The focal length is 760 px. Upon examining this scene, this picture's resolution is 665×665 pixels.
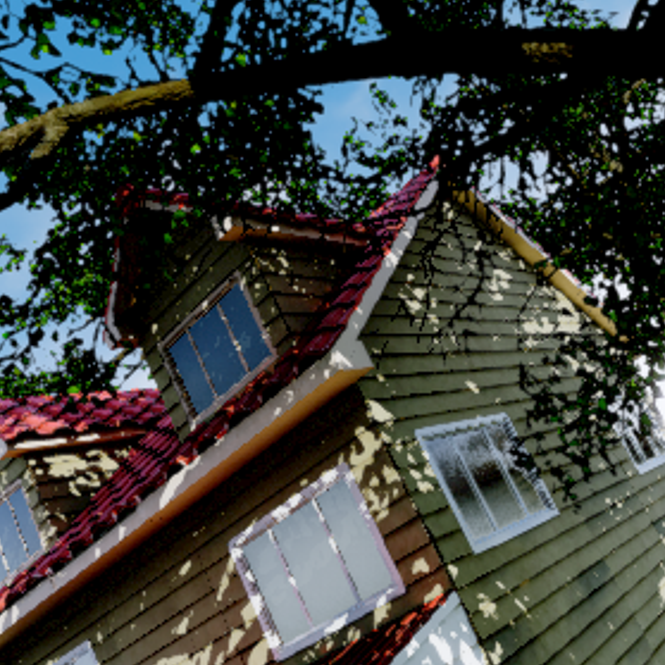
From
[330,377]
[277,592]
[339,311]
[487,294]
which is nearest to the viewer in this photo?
[330,377]

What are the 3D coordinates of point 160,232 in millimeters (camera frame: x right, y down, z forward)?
(-1850, -1107, 9426)

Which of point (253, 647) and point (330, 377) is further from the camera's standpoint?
point (253, 647)

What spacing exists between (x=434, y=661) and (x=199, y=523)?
148 inches

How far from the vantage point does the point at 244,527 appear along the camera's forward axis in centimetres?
859

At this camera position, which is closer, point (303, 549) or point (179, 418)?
point (303, 549)

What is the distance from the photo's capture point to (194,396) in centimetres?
918

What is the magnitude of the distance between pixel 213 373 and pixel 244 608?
2.62m

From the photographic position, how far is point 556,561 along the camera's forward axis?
8.14 meters

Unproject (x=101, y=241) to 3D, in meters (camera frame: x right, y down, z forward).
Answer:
(-1.87, -0.74, 7.10)

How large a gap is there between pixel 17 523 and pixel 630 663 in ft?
27.6

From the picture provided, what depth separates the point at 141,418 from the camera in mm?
12722

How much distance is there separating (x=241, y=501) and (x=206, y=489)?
45 centimetres

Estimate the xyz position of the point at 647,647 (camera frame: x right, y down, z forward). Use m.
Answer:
(3.74, 3.78, 8.37)

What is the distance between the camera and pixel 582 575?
27.3 feet

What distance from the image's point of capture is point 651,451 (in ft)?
39.3

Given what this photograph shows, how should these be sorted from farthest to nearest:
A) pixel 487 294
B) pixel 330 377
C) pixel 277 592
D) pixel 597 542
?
pixel 487 294
pixel 597 542
pixel 277 592
pixel 330 377

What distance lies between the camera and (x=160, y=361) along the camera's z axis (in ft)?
31.0

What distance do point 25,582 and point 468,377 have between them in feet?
20.5

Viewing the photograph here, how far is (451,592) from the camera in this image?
22.1ft

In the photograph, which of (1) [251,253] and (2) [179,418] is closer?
(1) [251,253]

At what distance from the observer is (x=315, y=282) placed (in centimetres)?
894

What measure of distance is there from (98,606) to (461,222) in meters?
7.18
